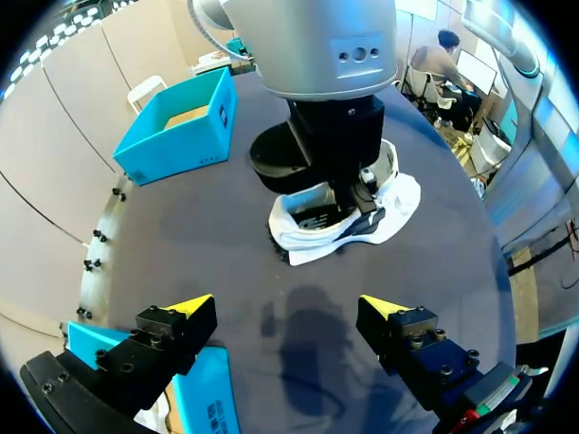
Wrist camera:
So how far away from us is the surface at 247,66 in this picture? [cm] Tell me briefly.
153.3cm or so.
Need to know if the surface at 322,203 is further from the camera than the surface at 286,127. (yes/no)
Yes.
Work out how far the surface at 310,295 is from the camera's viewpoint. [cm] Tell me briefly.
29.9cm.
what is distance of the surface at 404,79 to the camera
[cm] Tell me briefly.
144.0cm, roughly.
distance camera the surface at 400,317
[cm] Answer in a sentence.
It's about 7.2cm away.
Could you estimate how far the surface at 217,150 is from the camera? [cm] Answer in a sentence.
That's 43.0cm.
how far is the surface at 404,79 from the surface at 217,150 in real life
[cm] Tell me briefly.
Close to 210.2cm.
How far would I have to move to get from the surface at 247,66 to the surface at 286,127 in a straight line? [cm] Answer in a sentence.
That's roughly 198.3cm.
